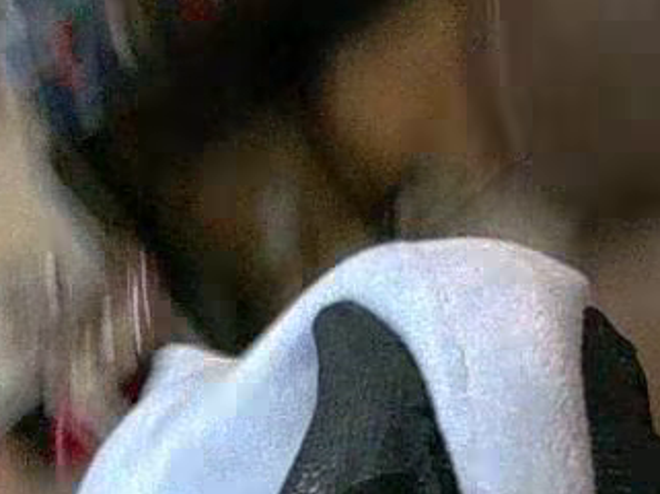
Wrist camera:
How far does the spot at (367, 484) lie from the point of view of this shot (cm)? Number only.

6.5

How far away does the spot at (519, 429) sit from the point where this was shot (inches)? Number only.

2.5

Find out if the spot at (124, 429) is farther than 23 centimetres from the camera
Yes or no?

No.

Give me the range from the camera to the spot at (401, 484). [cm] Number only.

6.3

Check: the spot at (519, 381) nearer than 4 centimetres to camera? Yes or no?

No.

